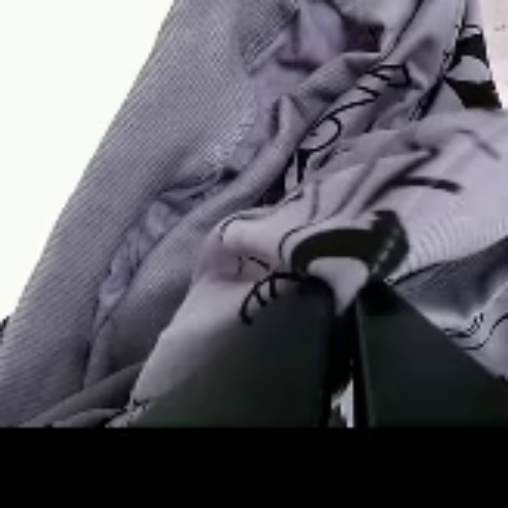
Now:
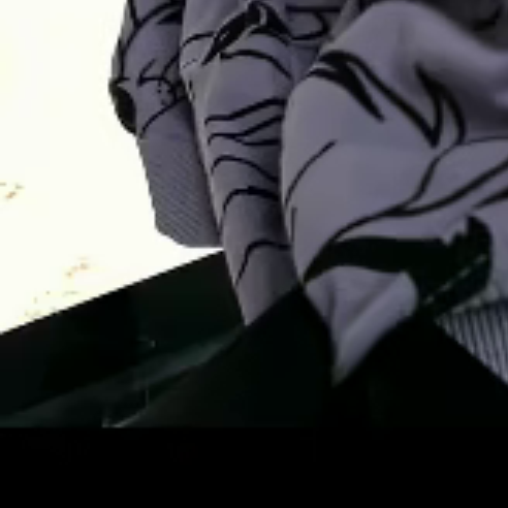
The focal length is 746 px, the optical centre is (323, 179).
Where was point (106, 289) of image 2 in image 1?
out of view
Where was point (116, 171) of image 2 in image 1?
out of view
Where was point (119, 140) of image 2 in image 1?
out of view
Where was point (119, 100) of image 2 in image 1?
out of view
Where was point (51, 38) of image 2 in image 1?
out of view
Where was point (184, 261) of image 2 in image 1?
out of view
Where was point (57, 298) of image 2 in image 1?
out of view
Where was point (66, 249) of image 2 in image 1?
out of view
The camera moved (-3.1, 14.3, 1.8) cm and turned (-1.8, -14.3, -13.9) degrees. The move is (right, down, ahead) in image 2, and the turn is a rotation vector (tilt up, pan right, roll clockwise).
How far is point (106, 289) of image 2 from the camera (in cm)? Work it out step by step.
Match in image 1: out of view, so can't triangulate
Estimated depth: about 34.3 cm
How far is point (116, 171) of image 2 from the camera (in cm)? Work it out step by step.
Match in image 1: out of view, so can't triangulate
Estimated depth: about 32.8 cm
